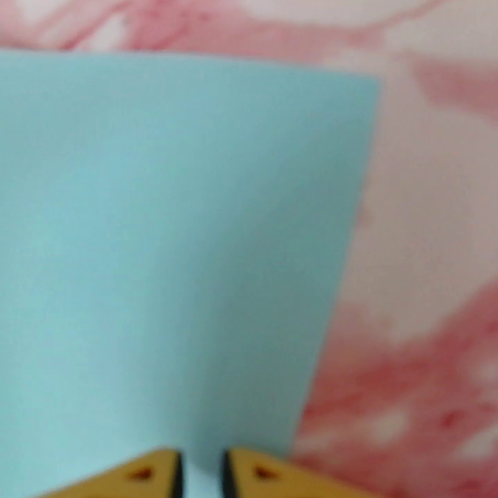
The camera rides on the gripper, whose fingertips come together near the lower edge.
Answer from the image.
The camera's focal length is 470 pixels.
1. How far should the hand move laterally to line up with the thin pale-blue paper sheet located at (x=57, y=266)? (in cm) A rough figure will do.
left: 4cm
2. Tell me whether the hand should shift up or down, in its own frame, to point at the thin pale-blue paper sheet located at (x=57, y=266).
up
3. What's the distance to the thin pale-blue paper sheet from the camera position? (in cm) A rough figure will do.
about 11cm
